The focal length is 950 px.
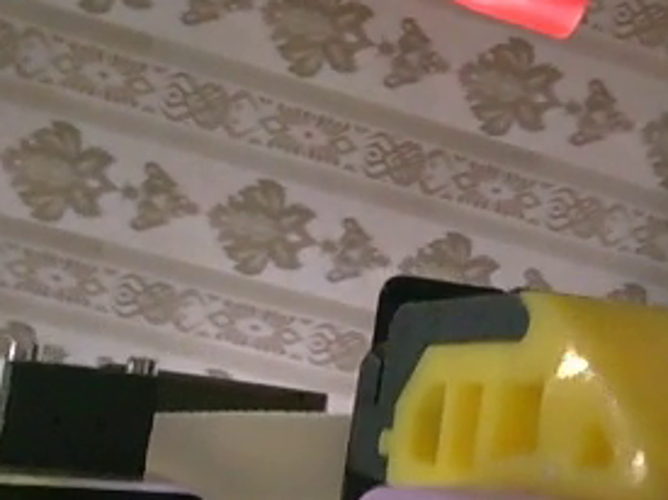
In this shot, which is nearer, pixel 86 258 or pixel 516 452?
pixel 516 452

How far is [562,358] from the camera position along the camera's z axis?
0.323ft

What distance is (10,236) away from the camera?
67.2 centimetres

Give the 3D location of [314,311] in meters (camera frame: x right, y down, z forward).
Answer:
(-0.012, 0.044, 0.680)

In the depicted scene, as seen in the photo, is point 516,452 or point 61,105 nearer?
point 516,452

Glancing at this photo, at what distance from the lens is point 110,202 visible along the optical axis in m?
0.67

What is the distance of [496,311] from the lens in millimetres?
113

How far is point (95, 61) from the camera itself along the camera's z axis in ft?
2.11

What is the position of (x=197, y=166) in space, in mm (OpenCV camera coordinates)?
(-88, -56, 659)

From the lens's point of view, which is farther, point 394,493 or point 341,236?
point 341,236

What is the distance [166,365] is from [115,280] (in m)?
0.07

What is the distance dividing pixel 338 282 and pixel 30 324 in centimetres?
20.9

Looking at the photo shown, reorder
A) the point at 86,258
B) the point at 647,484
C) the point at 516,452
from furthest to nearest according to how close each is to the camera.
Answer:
the point at 86,258
the point at 516,452
the point at 647,484

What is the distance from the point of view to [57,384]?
0.15 m

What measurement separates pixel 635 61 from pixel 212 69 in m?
0.28

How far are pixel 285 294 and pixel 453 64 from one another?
0.20m

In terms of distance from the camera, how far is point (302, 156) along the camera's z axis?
655 mm

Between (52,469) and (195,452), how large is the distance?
23mm

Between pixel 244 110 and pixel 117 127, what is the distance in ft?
0.27

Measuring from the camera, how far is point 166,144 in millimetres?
655

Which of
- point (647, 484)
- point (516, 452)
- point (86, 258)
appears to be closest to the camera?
point (647, 484)

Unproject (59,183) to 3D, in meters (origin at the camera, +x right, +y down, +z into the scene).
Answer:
(-0.177, -0.044, 0.663)

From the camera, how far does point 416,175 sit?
65.7 centimetres
